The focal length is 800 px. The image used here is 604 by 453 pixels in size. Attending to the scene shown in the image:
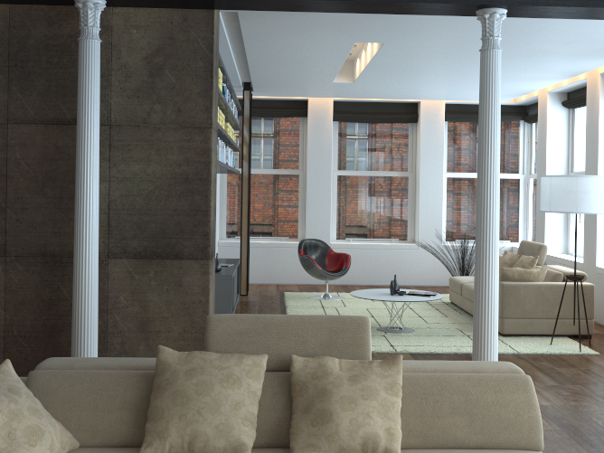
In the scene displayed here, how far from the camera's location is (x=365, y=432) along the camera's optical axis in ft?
11.4

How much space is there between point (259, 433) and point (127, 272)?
2786 millimetres

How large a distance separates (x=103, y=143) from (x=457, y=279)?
6000mm

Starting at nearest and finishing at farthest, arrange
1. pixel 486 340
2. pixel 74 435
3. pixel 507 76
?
1. pixel 74 435
2. pixel 486 340
3. pixel 507 76

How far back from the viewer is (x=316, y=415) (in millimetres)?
3524

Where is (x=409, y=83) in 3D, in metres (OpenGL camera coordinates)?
(1.45, 1.93, -10.77)

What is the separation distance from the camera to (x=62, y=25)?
236 inches

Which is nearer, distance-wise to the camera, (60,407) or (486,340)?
(60,407)

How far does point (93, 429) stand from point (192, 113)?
9.93ft

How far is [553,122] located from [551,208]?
160 inches

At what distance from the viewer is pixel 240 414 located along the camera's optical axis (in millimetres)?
3528

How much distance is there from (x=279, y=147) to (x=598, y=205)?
6.53m

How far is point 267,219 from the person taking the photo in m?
13.2

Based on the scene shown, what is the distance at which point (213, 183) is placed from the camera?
628 cm

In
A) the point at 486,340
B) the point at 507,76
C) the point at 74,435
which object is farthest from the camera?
the point at 507,76

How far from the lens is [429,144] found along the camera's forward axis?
12947 mm

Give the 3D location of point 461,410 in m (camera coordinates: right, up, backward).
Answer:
(0.73, -0.84, -3.70)

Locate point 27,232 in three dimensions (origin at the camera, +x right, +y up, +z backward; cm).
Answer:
(-207, -5, -607)

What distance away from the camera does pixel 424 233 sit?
13013 millimetres

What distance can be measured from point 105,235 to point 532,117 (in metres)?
8.64

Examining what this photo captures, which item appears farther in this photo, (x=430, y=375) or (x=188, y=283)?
(x=188, y=283)

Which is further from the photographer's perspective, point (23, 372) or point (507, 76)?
point (507, 76)

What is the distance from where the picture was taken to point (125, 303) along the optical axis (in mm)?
6117
